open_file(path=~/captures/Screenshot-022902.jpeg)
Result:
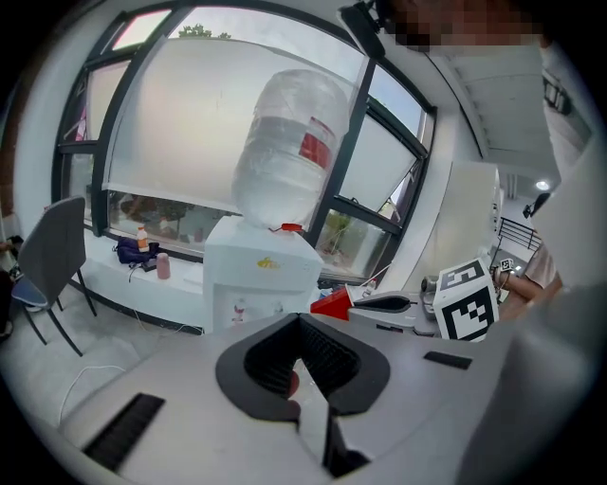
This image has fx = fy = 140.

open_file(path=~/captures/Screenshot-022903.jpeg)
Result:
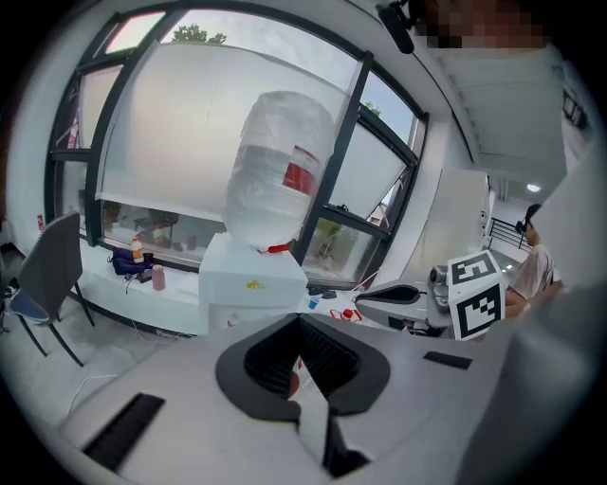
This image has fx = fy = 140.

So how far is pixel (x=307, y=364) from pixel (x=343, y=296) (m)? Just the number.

1.323

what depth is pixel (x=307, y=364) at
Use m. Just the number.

0.092

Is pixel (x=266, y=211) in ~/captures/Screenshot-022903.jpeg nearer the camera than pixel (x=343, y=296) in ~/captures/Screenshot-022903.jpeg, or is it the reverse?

pixel (x=266, y=211) in ~/captures/Screenshot-022903.jpeg

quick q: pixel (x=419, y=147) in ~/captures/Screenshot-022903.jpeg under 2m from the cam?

yes

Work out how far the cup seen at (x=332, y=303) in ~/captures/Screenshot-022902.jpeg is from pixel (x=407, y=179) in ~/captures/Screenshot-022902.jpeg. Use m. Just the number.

1.642

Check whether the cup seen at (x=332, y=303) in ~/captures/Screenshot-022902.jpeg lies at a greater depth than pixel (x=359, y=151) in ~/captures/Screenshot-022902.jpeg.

no

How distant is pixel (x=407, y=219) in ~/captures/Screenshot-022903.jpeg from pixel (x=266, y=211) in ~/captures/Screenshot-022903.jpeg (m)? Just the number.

1.453

